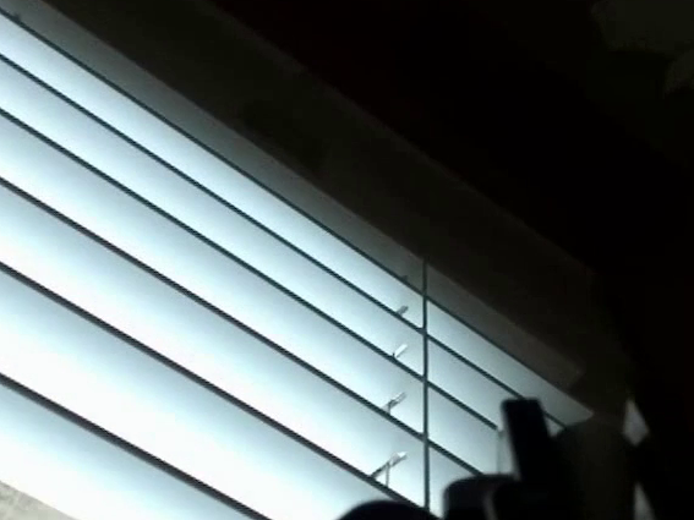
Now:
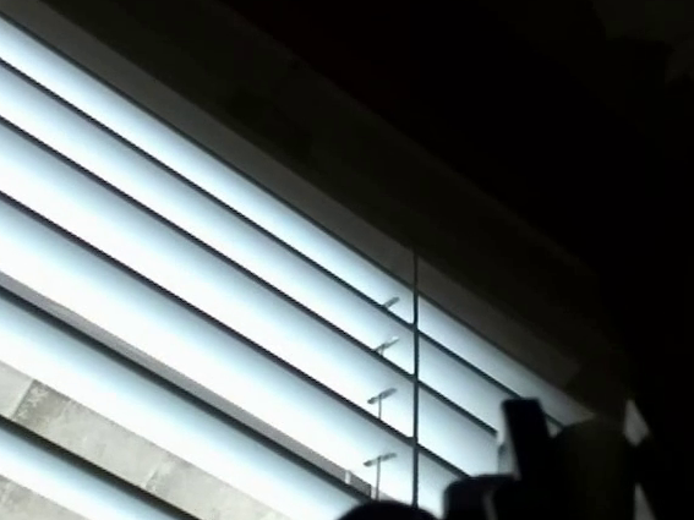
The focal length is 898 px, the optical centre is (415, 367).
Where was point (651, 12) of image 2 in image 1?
[651, 24]
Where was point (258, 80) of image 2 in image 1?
[268, 90]
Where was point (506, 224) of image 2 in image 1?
[509, 230]
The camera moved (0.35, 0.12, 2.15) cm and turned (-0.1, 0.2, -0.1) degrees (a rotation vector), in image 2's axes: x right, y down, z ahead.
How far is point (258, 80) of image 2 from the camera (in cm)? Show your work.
Match in image 1: (268, 90)
Lens distortion: small
Corrected for the turn = (268, 90) rotated by (0.1, -0.2, 0.1) degrees = (265, 88)
Parallax in y = 88 - 80 = 8 px, too small to triangulate
Estimated depth ≈ 86.4 cm
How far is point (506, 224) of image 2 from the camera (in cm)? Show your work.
Match in image 1: (509, 230)
Lens distortion: small
Corrected for the turn = (509, 230) rotated by (0.1, -0.2, 0.1) degrees = (506, 229)
Parallax in y = 229 - 224 = 5 px, too small to triangulate
Estimated depth ≈ 96.8 cm
